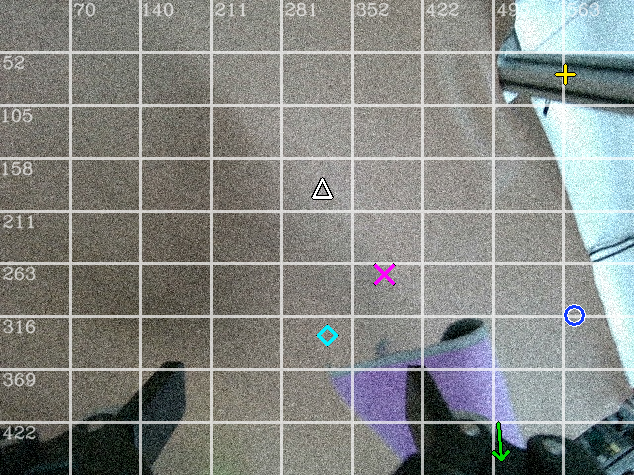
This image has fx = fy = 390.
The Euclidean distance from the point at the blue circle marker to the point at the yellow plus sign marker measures 611 millimetres.
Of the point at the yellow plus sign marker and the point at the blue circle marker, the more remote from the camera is the point at the blue circle marker.
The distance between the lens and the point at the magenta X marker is 613 millimetres.
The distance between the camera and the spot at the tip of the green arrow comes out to 100 millimetres.
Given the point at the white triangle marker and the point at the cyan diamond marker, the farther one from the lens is the point at the cyan diamond marker.
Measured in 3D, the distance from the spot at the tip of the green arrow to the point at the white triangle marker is 435 millimetres.
